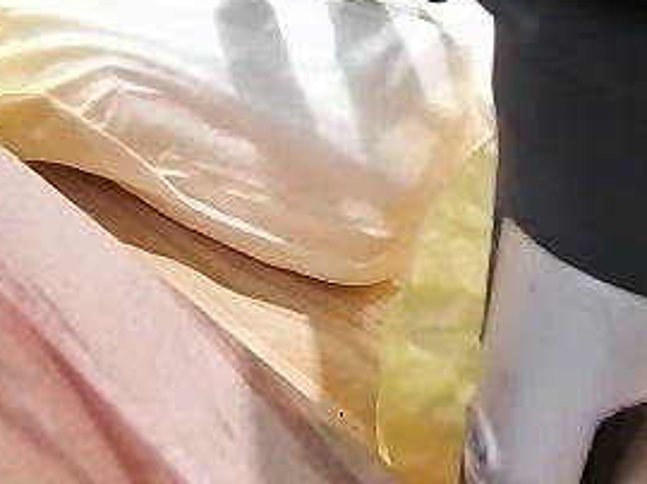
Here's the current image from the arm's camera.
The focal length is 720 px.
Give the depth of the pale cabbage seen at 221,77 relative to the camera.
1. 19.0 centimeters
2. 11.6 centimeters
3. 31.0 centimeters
1.
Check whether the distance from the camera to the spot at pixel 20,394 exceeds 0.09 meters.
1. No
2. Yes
2.
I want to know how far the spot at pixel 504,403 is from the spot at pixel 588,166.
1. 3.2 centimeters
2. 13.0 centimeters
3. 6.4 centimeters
1.
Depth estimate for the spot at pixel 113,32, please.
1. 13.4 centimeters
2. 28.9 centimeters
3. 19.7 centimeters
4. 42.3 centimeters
3.
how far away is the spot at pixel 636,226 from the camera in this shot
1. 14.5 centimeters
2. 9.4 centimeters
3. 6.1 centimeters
3.
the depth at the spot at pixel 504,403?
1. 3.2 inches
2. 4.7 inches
1.
